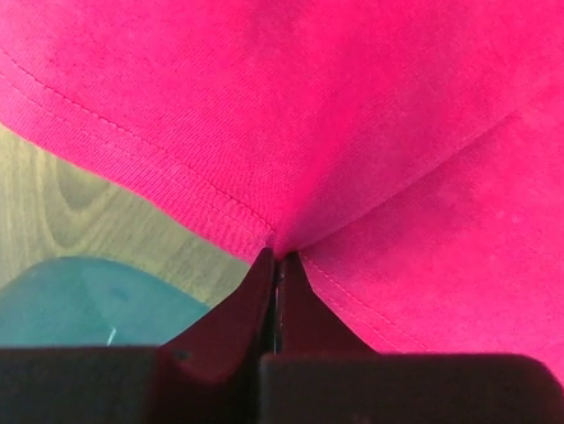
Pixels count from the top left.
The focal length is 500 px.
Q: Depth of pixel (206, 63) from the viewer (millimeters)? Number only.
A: 117
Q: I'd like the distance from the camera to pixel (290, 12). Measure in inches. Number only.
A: 4.1
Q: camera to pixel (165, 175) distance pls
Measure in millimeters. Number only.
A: 145
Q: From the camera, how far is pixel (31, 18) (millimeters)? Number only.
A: 124
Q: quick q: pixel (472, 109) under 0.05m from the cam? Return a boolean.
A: false
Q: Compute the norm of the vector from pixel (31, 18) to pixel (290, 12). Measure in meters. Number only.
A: 0.067
